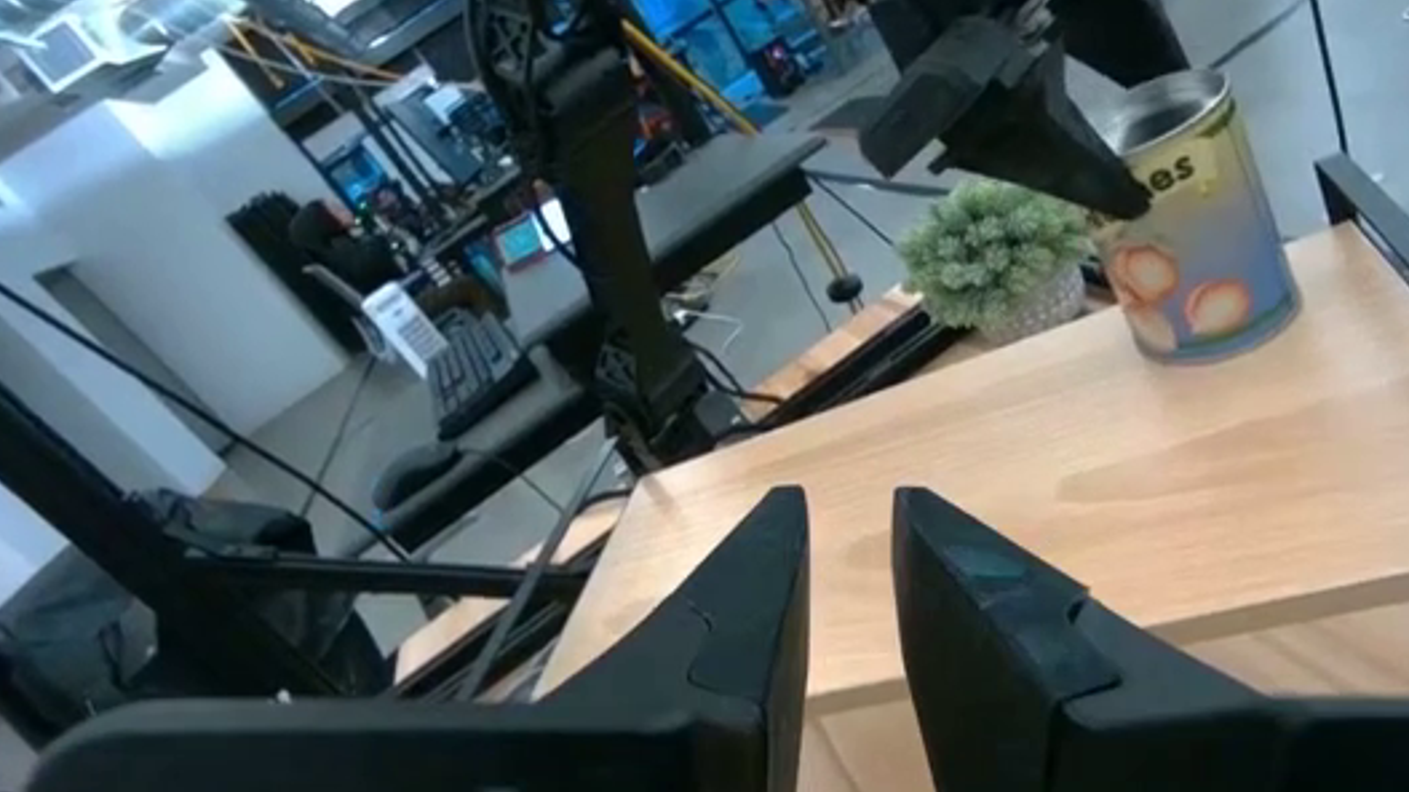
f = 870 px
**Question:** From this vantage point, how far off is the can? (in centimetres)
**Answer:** 32.1

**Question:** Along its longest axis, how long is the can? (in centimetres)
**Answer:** 11.4

